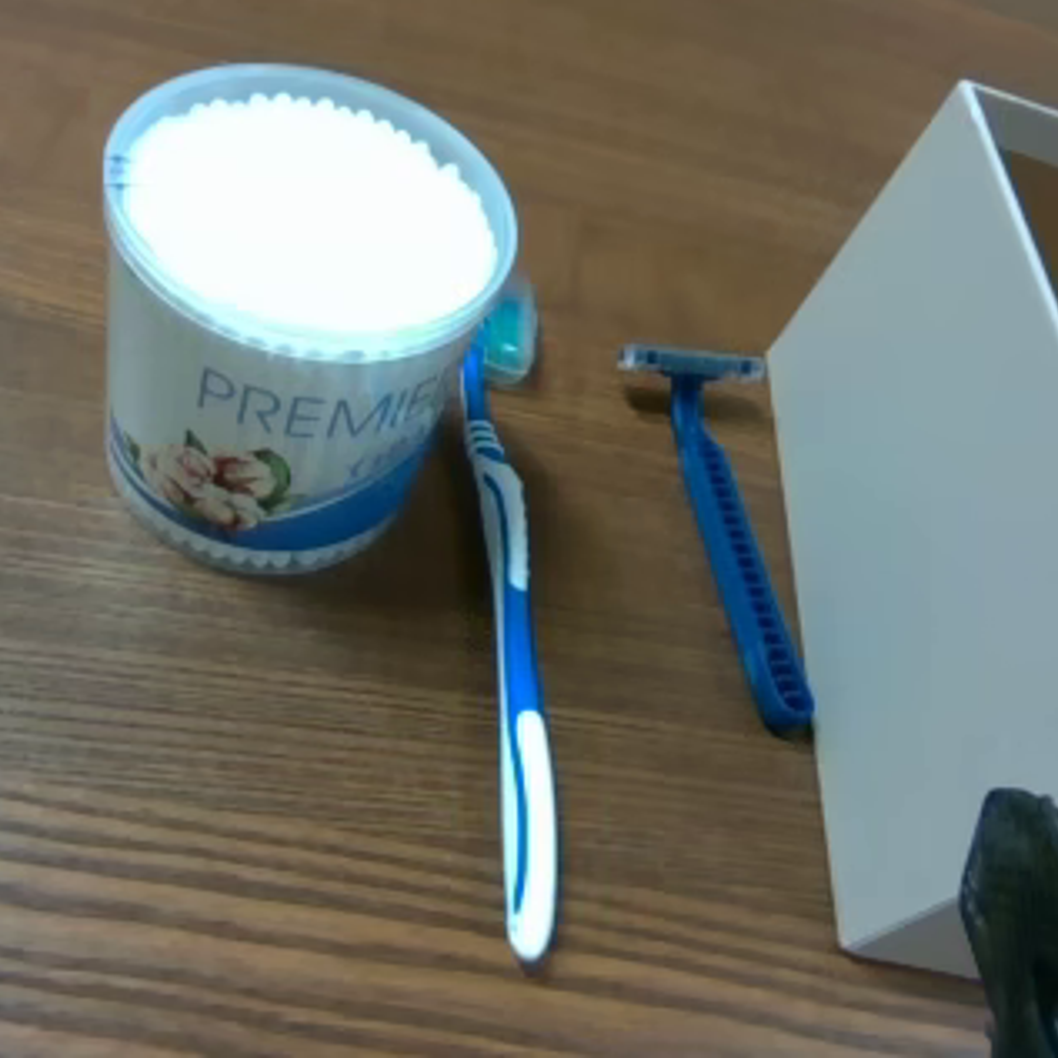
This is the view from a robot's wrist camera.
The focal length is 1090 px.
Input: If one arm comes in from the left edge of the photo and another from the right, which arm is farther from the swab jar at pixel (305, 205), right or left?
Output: Right.
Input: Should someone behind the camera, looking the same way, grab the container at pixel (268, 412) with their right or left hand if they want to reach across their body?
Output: Right.
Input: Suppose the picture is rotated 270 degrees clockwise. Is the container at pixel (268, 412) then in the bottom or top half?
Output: Bottom.
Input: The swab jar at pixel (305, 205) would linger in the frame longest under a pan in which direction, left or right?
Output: Left.
